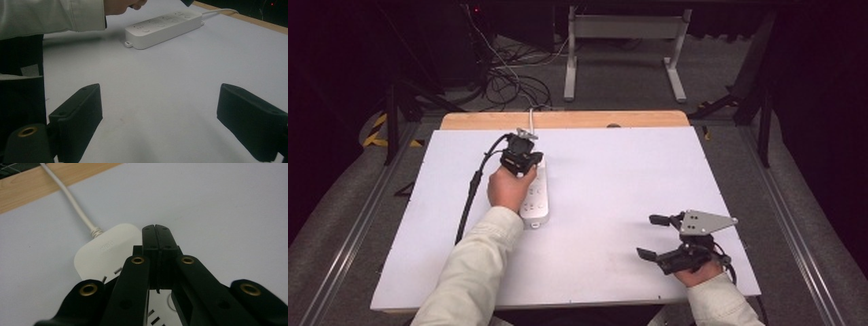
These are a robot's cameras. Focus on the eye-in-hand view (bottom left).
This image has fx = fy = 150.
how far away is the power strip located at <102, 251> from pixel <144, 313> 9.5 centimeters
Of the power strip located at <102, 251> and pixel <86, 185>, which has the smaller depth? The power strip located at <102, 251>
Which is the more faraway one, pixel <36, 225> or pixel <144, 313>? Pixel <36, 225>
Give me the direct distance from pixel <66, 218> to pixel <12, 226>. 6.5 centimeters
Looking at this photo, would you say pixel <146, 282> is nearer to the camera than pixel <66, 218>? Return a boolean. True
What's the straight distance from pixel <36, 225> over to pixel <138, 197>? 13.5 centimeters
